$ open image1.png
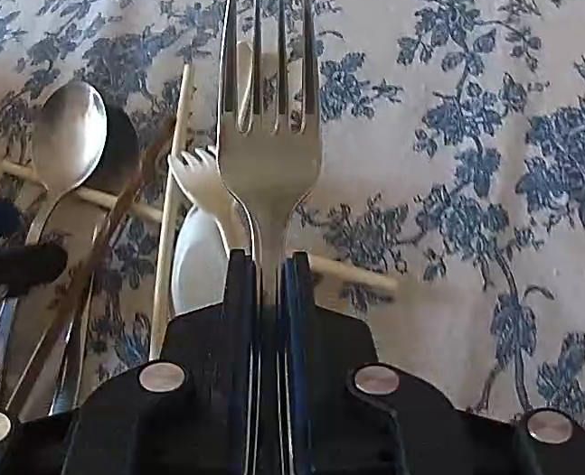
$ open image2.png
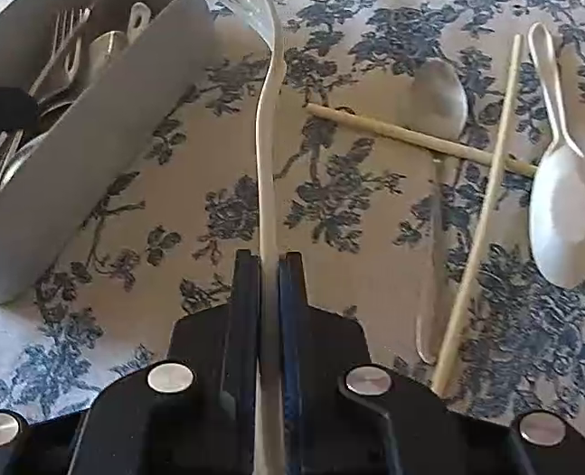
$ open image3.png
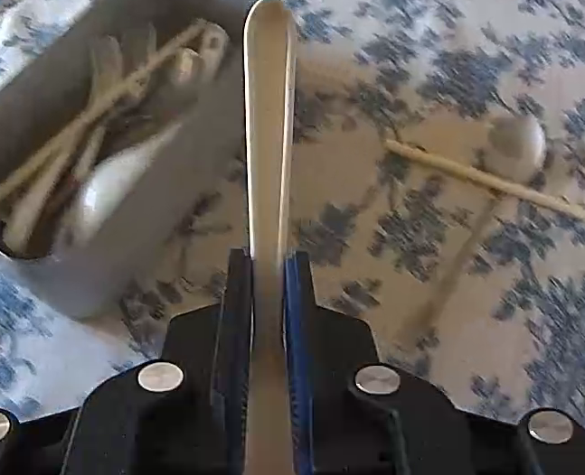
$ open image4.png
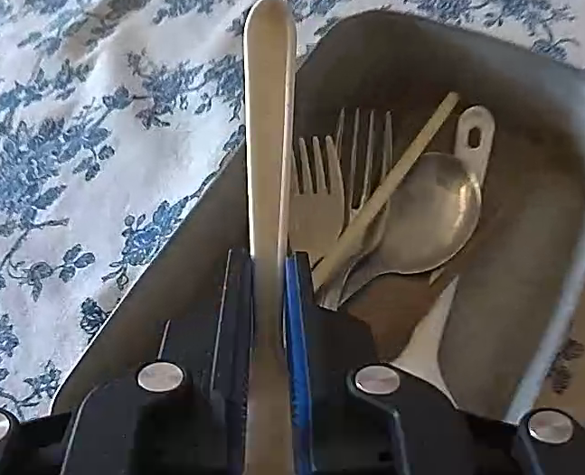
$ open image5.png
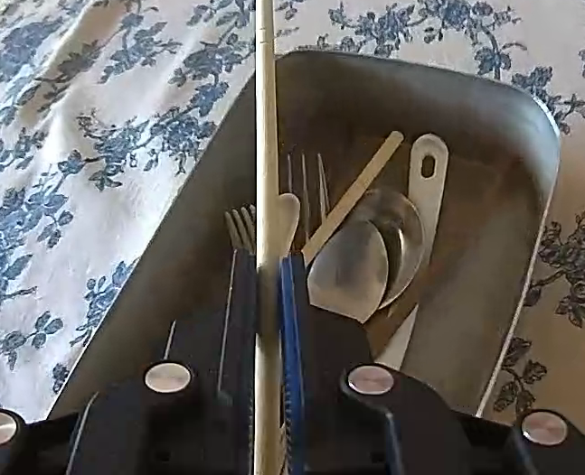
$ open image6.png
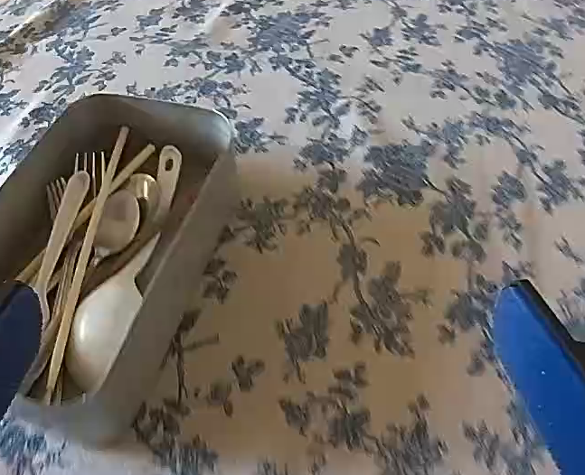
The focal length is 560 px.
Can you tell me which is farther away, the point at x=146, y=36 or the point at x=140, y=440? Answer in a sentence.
In terms of distance to the camera, between the point at x=146, y=36 and the point at x=140, y=440 the larger belongs to the point at x=146, y=36.
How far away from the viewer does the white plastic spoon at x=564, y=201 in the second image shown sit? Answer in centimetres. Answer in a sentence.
From where the picture was taken, the white plastic spoon at x=564, y=201 in the second image shown is about 21 centimetres away.
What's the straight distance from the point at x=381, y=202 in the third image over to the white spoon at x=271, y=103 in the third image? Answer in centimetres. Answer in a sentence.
The white spoon at x=271, y=103 in the third image lies at a distance from the point at x=381, y=202 in the third image of about 14 centimetres.
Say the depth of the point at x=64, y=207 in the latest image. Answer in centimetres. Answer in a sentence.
The estimated depth of the point at x=64, y=207 in the latest image from the camera is 32 centimetres.
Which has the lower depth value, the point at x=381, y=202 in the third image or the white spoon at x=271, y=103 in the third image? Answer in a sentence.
In the comparison between the point at x=381, y=202 in the third image and the white spoon at x=271, y=103 in the third image, the closer to the camera is the white spoon at x=271, y=103 in the third image.
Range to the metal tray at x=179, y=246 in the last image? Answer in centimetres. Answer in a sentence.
The metal tray at x=179, y=246 in the last image appears at a camera distance of 28 centimetres.
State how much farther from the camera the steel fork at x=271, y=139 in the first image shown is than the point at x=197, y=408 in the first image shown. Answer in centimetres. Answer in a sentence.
The front-to-back separation from the point at x=197, y=408 in the first image shown back to the steel fork at x=271, y=139 in the first image shown is 7 centimetres.
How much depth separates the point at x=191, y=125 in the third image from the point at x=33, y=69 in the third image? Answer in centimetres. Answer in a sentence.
Behind the point at x=191, y=125 in the third image, at a greater camera distance, sits the point at x=33, y=69 in the third image, by 4 centimetres.
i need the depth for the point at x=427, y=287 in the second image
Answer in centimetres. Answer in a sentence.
The camera's distance to the point at x=427, y=287 in the second image comes out to 22 centimetres.
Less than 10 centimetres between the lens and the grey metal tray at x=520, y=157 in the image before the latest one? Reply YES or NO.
NO
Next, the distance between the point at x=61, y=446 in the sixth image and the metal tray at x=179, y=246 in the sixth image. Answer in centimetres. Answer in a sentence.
Measured in 3D, the distance from the point at x=61, y=446 in the sixth image to the metal tray at x=179, y=246 in the sixth image is 12 centimetres.
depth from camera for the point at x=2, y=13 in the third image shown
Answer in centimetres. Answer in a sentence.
The estimated depth of the point at x=2, y=13 in the third image shown from the camera is 42 centimetres.
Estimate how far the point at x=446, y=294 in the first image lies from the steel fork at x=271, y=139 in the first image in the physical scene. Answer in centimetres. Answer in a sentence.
Measured in 3D, the distance from the steel fork at x=271, y=139 in the first image to the point at x=446, y=294 in the first image is 9 centimetres.
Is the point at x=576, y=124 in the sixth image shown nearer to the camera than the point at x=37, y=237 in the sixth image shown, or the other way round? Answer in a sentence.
Out of the point at x=37, y=237 in the sixth image shown and the point at x=576, y=124 in the sixth image shown, closest to the camera is the point at x=37, y=237 in the sixth image shown.
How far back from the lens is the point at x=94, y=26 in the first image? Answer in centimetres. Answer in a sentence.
The point at x=94, y=26 in the first image is at a depth of 29 centimetres.
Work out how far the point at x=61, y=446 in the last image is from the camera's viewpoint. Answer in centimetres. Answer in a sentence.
Along the camera's viewing axis, the point at x=61, y=446 in the last image is 26 centimetres out.
